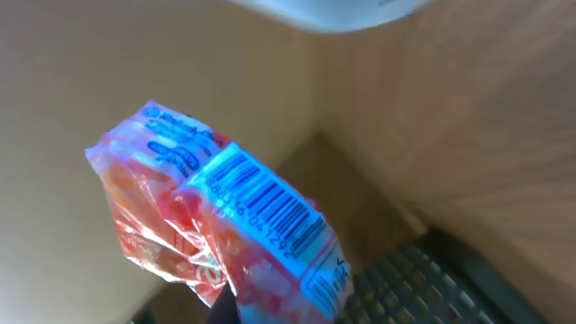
the spot at [196, 65] depth from viewpoint: 30.1 centimetres
Euclidean the spot at [71, 139]–the spot at [194, 105]: 12.4 centimetres
direct distance the spot at [44, 1]–the spot at [196, 65]: 13.8 centimetres
the spot at [71, 139] z-depth: 26.1 centimetres
closer to camera (the spot at [473, 276] vs the spot at [70, 142]): the spot at [70, 142]
shallower of the spot at [381, 274] and the spot at [194, 105]: the spot at [194, 105]
